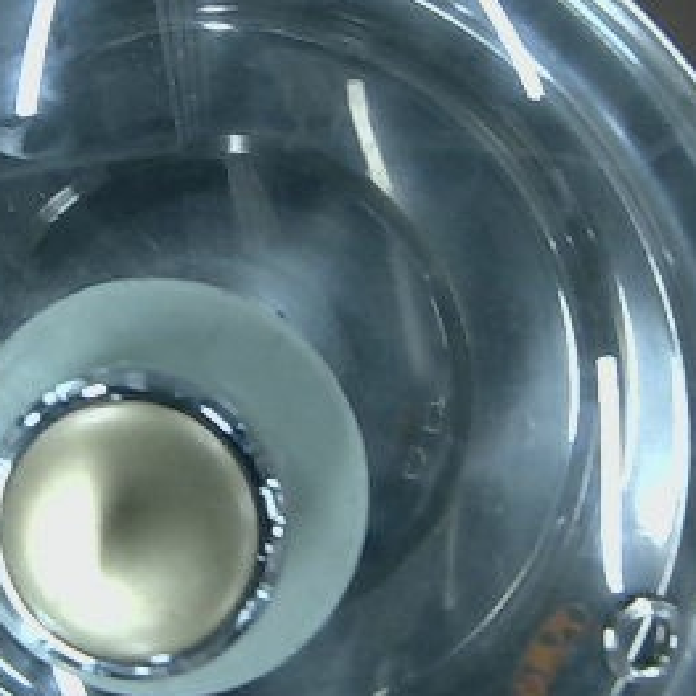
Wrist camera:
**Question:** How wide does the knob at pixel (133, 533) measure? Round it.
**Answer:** Something like 0.04 metres.

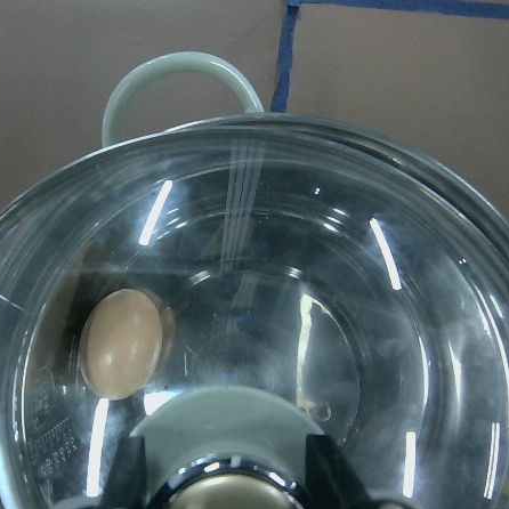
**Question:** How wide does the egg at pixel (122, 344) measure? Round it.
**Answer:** Something like 0.04 metres.

